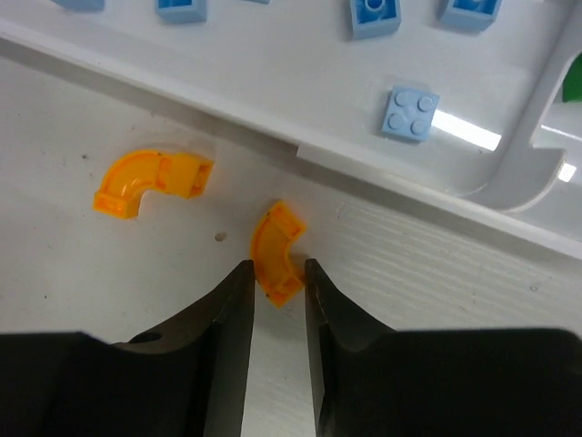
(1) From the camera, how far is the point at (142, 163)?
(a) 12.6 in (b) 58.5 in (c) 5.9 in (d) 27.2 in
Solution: c
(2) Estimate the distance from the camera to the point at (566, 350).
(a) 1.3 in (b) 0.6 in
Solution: a
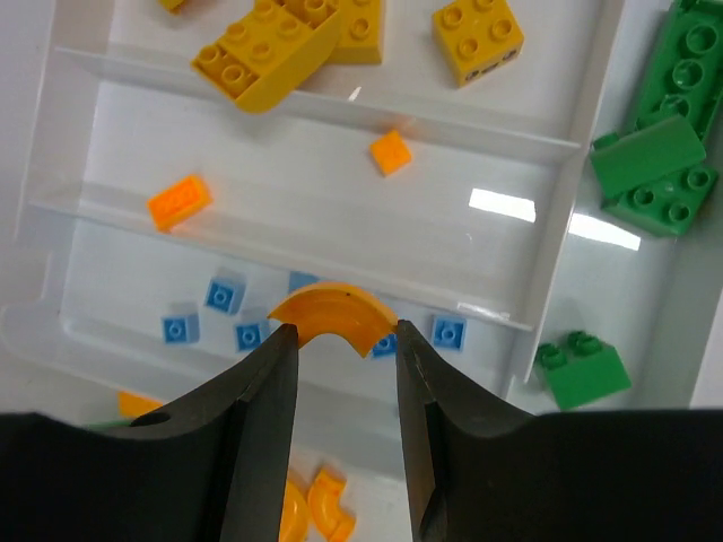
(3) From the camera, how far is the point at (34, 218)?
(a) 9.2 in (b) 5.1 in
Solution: a
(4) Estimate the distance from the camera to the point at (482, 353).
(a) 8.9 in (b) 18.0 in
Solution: a
